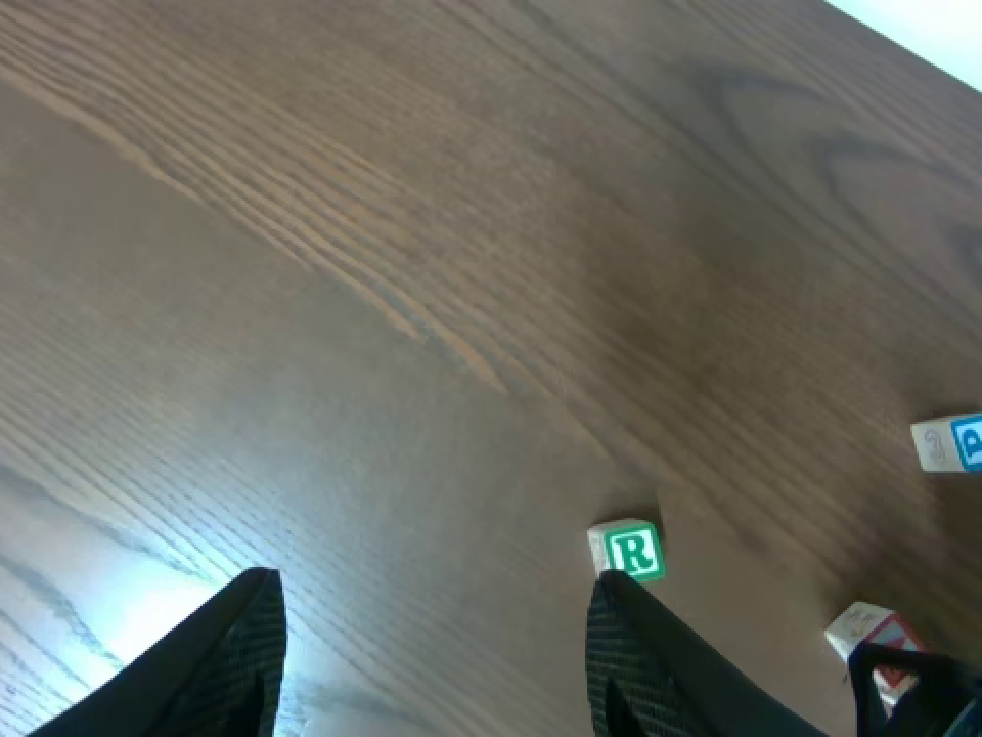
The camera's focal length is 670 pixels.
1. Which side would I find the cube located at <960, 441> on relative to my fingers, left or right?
right
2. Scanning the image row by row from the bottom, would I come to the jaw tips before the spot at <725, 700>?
no
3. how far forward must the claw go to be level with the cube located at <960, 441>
25.2 centimeters
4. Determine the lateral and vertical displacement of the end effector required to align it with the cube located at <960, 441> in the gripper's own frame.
right by 30.6 centimeters, down by 13.2 centimeters
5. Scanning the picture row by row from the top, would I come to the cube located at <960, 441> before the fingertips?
yes
